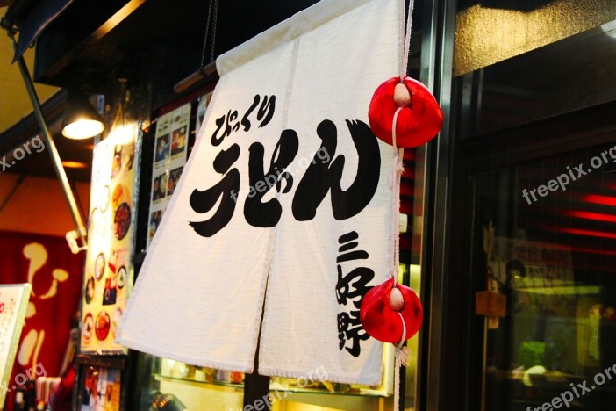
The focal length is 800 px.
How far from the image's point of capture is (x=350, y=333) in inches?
132

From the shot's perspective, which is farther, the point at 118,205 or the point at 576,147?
the point at 118,205

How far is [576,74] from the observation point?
3.54m

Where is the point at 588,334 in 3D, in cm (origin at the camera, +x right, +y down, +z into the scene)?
(121, 55, 346)

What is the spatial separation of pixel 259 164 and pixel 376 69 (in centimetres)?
94

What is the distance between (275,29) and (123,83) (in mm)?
3530

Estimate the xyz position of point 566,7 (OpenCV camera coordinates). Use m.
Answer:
(1.18, -0.90, 3.66)

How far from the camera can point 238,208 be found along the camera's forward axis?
14.0 feet

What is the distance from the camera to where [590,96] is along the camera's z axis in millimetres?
3452

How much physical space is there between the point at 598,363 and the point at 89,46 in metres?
4.90

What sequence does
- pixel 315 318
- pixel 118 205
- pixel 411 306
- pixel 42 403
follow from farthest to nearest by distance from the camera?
pixel 42 403 → pixel 118 205 → pixel 315 318 → pixel 411 306

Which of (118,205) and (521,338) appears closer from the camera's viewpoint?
(521,338)

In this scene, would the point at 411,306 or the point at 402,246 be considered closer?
the point at 411,306

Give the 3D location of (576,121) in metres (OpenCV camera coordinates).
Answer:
(1.18, -0.37, 3.54)

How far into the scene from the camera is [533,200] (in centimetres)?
382

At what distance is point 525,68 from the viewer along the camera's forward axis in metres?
3.81

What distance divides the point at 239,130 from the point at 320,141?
0.80 m

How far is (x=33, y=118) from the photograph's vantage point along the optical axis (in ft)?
33.1

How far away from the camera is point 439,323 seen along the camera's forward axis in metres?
3.98

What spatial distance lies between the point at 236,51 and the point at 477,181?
5.18 ft

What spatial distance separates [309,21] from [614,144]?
1622mm

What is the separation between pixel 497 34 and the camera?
157 inches

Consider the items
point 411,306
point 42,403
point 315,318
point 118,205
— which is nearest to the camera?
point 411,306
